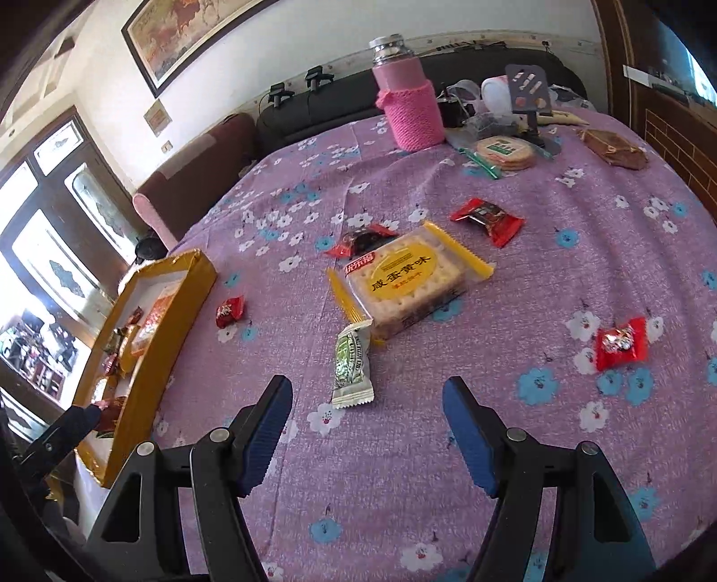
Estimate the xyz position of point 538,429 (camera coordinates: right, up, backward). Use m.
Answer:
(0.094, -0.066, -0.118)

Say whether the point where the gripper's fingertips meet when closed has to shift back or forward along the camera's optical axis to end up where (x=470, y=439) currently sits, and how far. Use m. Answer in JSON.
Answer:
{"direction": "back", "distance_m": 0.049}

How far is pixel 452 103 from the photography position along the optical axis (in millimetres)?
341

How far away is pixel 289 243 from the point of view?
0.305 m

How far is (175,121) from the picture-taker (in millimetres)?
1502

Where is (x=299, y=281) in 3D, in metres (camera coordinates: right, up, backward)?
(-0.063, 0.025, -0.257)

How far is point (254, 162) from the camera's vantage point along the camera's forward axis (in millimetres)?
1459

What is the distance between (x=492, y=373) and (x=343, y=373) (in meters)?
0.088

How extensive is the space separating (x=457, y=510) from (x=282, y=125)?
1.726 m

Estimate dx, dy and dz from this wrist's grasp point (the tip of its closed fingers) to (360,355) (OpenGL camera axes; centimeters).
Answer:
(-0.4, 0.8, -3.2)

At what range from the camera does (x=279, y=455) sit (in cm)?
15.8

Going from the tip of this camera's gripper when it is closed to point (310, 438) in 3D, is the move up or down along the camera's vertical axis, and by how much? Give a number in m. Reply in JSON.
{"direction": "down", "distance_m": 0.047}

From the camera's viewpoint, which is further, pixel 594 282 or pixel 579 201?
pixel 579 201

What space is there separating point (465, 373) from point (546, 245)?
129 millimetres

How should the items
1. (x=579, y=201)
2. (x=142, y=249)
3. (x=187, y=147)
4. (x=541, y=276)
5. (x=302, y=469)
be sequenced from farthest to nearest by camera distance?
(x=142, y=249), (x=187, y=147), (x=579, y=201), (x=541, y=276), (x=302, y=469)

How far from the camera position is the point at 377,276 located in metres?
0.198

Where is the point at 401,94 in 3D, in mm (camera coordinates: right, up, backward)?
(47, 284, -283)

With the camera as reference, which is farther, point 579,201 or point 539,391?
point 579,201

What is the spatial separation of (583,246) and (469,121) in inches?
10.74

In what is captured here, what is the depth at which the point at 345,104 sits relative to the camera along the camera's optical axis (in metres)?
1.146

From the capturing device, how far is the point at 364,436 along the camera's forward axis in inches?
5.93

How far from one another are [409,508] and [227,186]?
174.2 cm

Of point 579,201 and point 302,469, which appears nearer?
point 302,469

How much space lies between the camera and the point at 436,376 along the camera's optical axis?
0.159 m

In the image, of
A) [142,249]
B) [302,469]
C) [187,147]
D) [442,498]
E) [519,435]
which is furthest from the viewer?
[142,249]

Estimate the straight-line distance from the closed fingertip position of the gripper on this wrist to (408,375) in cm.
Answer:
4.5

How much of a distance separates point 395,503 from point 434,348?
0.098 metres
